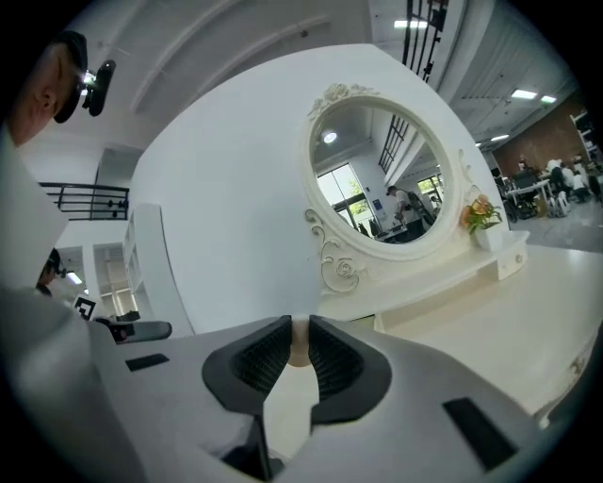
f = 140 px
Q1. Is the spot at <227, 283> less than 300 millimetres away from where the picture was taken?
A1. No

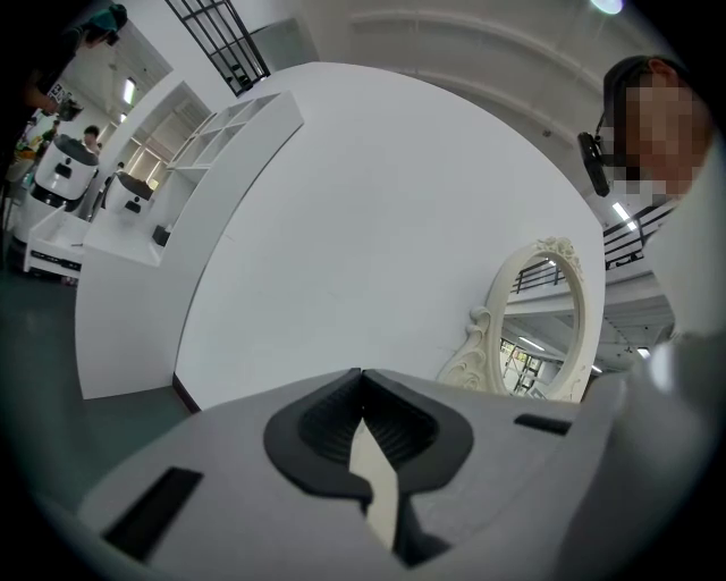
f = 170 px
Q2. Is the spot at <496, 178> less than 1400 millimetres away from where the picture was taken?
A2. Yes

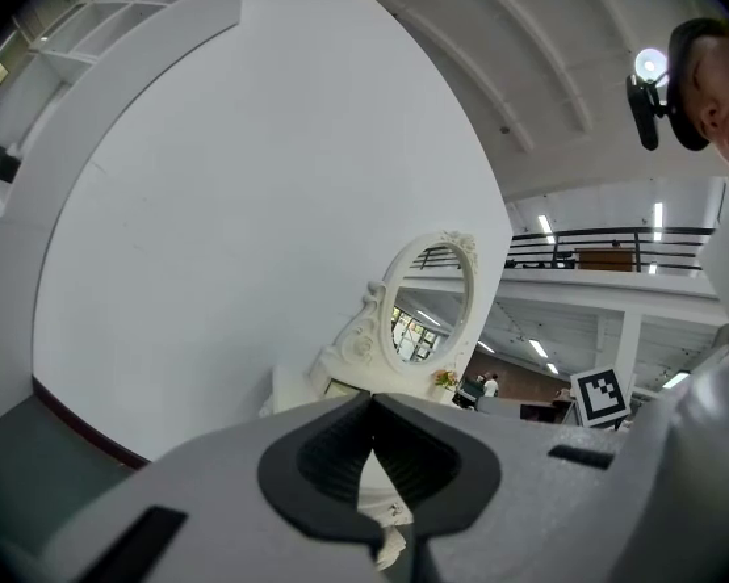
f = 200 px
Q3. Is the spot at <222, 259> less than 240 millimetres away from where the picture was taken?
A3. No

